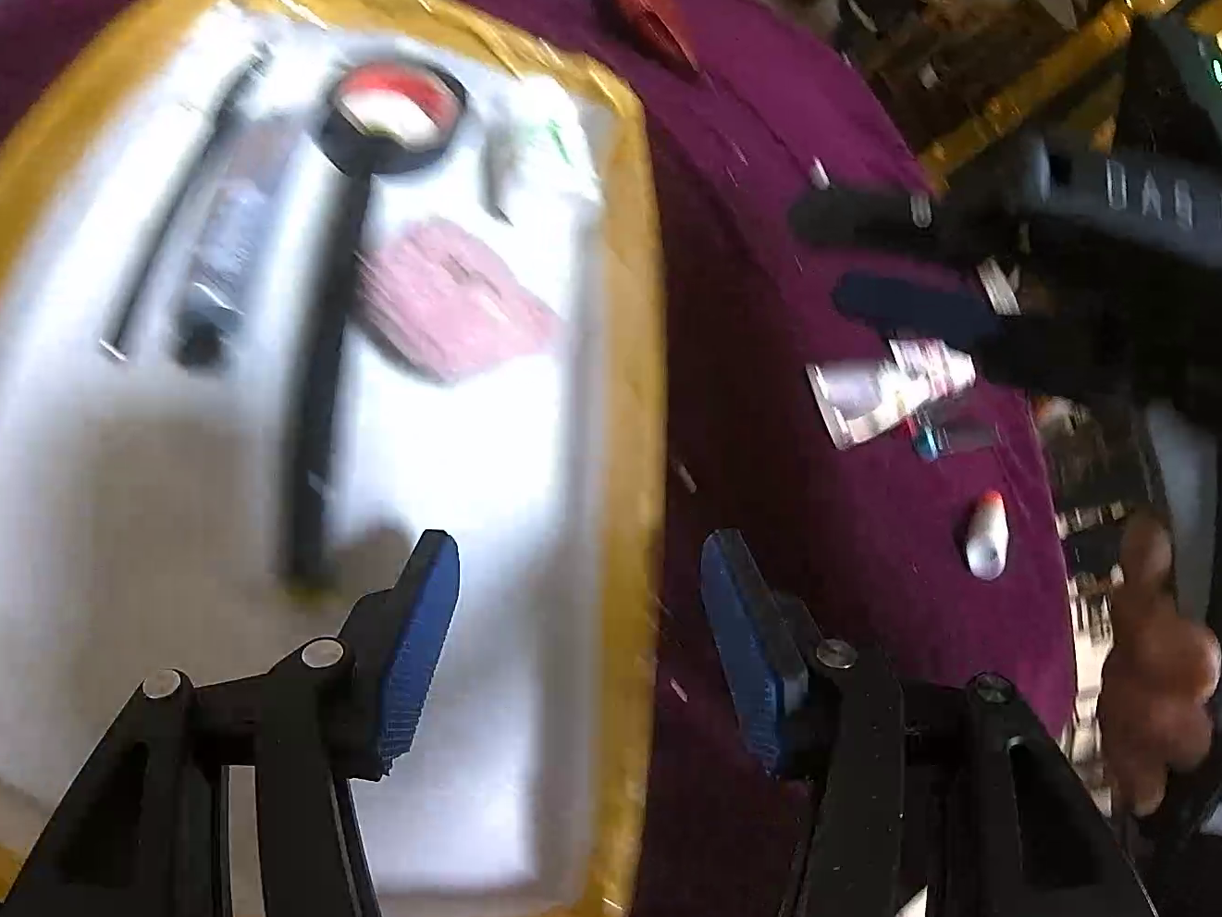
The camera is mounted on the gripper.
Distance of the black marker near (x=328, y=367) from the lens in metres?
0.146 m from the camera.
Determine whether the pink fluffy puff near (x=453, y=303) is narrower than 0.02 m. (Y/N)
N
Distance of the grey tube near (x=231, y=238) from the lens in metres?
0.135 m, roughly.
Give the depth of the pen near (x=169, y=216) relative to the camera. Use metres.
0.139 m.
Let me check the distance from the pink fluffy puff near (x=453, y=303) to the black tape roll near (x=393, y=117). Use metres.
They're about 0.089 m apart.
